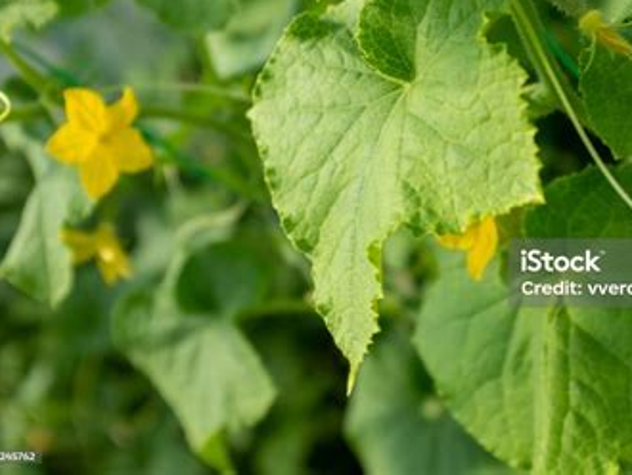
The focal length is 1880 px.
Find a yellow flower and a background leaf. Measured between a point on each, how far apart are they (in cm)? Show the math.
Yellow flower: pixel (100, 140), depth ≈ 75.8 cm
Background leaf: pixel (45, 228), depth ≈ 81.8 cm
Gap across the image ≈ 5.1 cm
Depth gap = 81.8 - 75.8 = 6.0 cm
Total distance = √(gap across the image² + depth gap²) = √(5.1² + 6.0²) = 7.9 cm
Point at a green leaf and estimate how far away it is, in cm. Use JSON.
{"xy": [391, 127], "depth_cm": 60.1}
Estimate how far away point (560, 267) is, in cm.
67.4
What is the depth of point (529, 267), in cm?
68.2
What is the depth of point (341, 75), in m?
0.622
